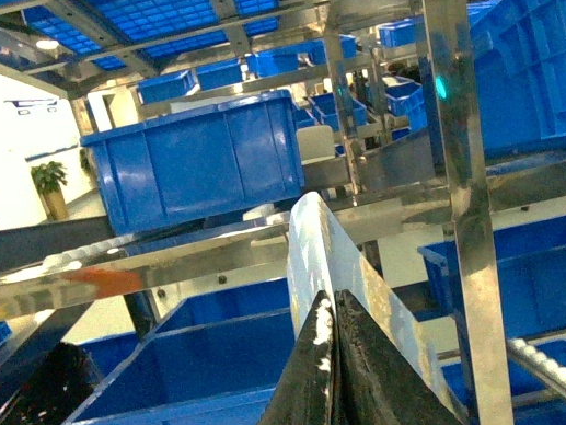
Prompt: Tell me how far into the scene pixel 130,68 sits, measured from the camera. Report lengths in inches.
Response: Looks like 41.3 inches.

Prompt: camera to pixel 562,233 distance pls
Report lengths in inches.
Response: The camera is 47.1 inches from pixel 562,233.

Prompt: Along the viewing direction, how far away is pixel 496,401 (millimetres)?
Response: 473 millimetres.

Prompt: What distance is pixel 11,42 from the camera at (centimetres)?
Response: Around 85.2 centimetres.

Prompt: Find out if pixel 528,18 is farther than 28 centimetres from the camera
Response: Yep.

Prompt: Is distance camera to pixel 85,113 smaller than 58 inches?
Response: Yep.

